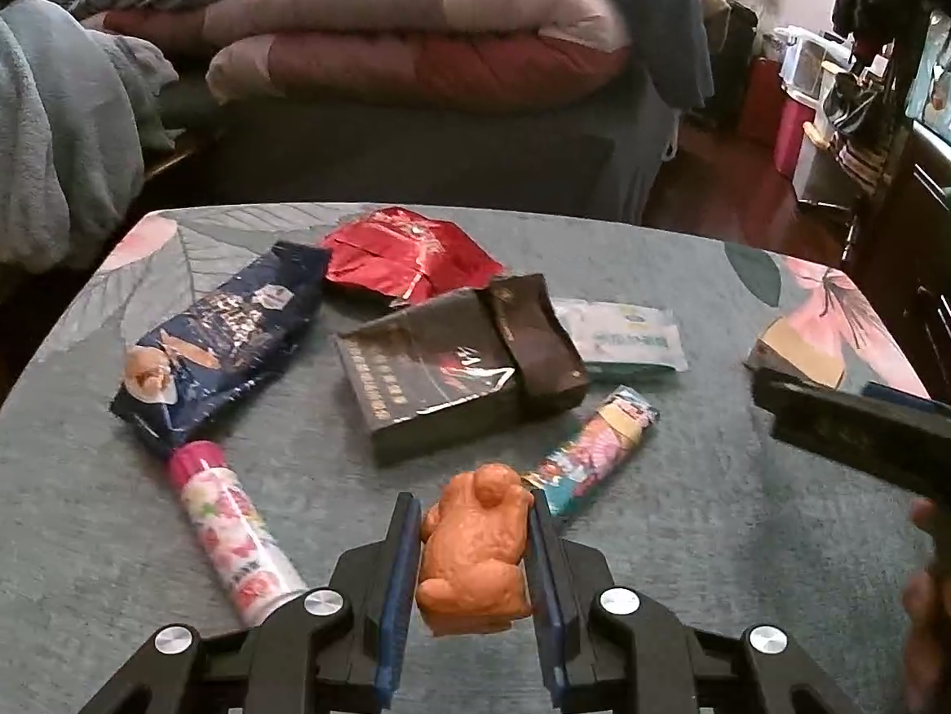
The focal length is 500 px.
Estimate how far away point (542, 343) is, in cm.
19.2
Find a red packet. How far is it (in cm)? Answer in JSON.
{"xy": [411, 255], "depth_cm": 24.7}
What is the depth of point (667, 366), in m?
0.217
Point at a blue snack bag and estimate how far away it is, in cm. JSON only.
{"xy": [223, 349], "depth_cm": 20.6}
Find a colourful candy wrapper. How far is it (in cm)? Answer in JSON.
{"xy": [594, 451], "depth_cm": 18.2}
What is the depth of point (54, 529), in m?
0.148
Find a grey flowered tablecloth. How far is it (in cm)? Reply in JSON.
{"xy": [680, 594], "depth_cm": 15.4}
